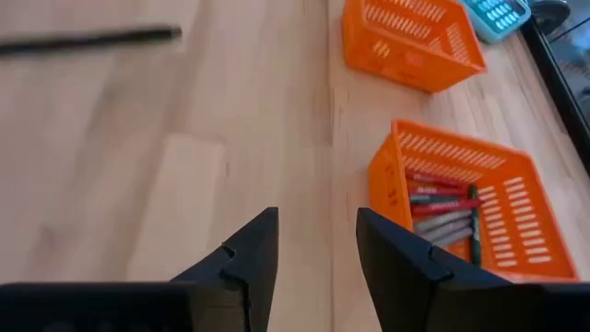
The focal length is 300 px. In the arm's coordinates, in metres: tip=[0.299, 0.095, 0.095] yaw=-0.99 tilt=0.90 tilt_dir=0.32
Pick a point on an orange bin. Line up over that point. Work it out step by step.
Orange bin: at (525, 254)
Spot straight below the gripper: (257, 270)
Gap right in the picture ≈ 0.228 m
Gap up in the picture ≈ 0.021 m
Picture right, in the arm's axes = (cos(yaw), sin(yaw)) = (cos(-0.99), sin(-0.99)) = (0.549, -0.836)
Picture up, in the arm's axes = (-sin(yaw), cos(yaw)) = (0.836, 0.549)
Move = gap right × picture right + gap up × picture up = 0.228 × (0.549, -0.836) + 0.021 × (0.836, 0.549) = (0.143, -0.179) m
Target = tip + move = (0.299, 0.095) + (0.143, -0.179) = (0.442, -0.084) m
Distance to move = √(0.143² + (-0.179)²) = 0.229 m
Lined up before moving (within 0.02 m)? 0.229 ≥ 0.02, so no
